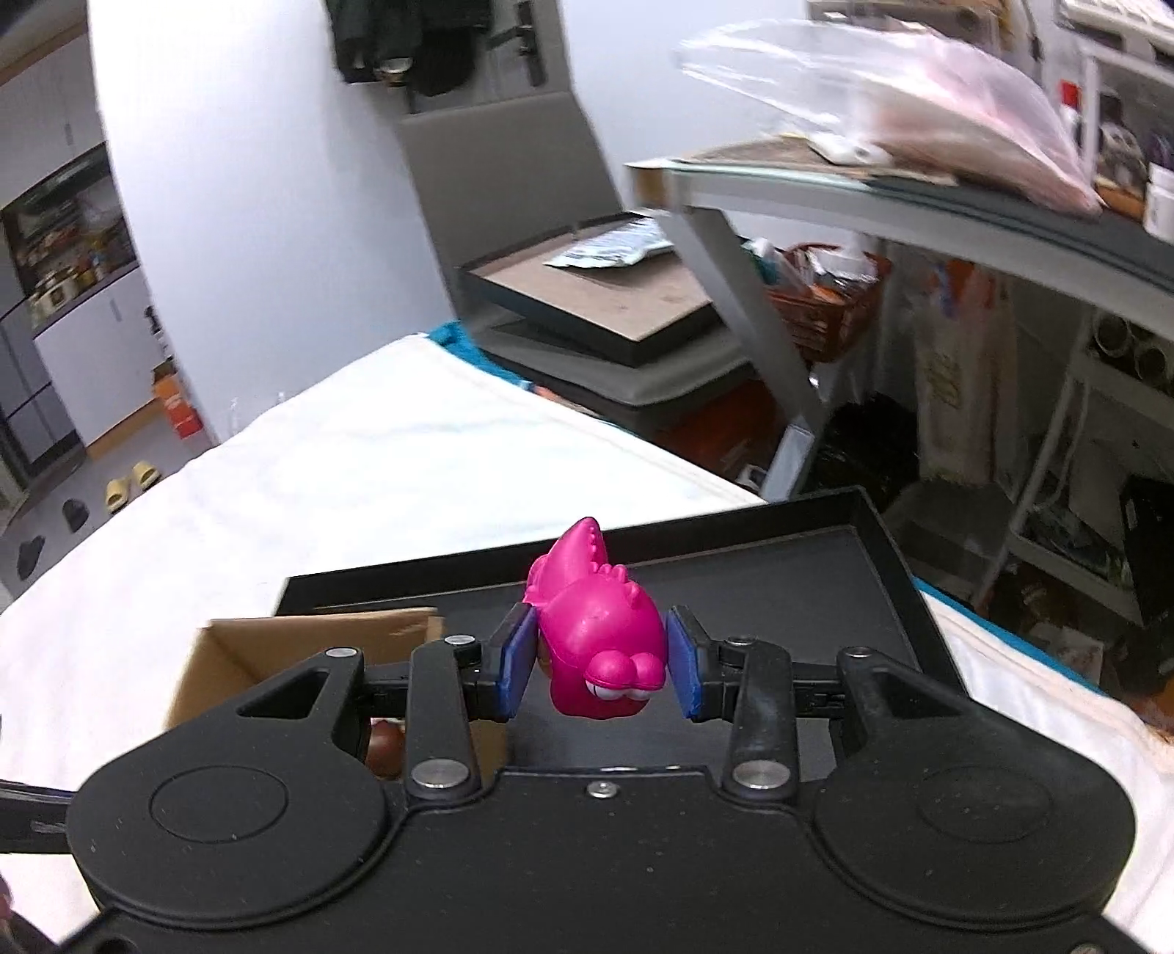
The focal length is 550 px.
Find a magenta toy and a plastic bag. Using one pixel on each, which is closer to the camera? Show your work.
Magenta toy: at (601, 627), depth: about 11.7 cm
Plastic bag: at (927, 97), depth: about 21.6 cm
Compare the depths: 11.7 < 21.6
Closer: magenta toy
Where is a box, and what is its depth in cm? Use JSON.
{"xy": [238, 654], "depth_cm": 24.0}
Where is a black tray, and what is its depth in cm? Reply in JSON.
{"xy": [808, 574], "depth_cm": 32.0}
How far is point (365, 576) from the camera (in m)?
0.337
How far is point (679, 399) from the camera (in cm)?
57.9
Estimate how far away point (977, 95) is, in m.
0.224
